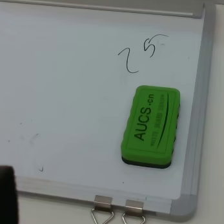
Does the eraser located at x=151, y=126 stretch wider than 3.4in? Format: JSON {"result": false}
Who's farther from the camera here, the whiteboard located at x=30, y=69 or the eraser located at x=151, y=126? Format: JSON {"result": "whiteboard"}
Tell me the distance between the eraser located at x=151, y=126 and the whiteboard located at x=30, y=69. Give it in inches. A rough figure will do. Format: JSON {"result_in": 9}
